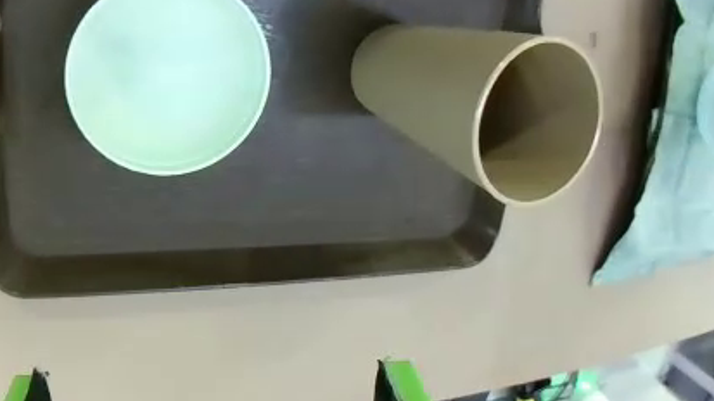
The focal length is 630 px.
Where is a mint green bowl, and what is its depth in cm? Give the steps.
Pixel: (170, 64)
Opposite edges: (66, 74), (268, 74)
Size in the image = 268 - 66 = 202 px
Real size ≈ 11.3 cm
Distance from the camera = focal length × real size / size in the image = 630 × 11.3 / 202 = 35.2 cm
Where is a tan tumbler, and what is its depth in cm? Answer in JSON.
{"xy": [462, 85], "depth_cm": 28.9}
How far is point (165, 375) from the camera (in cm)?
47.5
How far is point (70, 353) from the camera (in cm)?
44.4
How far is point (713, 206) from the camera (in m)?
0.61
